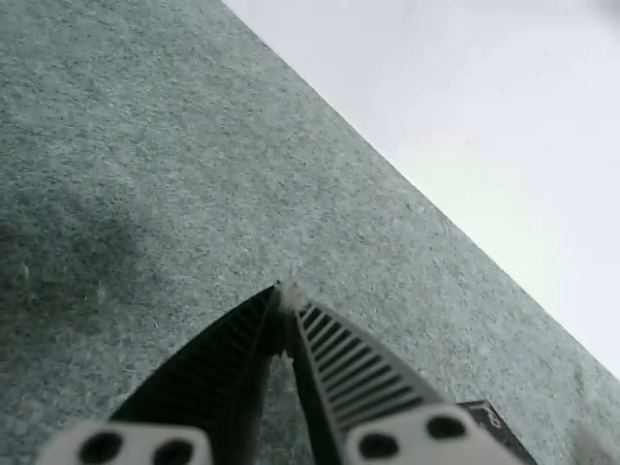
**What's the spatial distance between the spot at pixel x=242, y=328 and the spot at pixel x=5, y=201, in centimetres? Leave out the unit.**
17.9

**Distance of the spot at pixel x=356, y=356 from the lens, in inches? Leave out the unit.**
4.0

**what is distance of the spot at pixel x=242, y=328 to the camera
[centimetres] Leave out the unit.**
11.5

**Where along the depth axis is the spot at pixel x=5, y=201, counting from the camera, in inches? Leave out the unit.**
8.8

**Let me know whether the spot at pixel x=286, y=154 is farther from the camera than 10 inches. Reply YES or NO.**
YES

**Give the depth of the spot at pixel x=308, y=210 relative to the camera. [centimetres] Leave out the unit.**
33.8

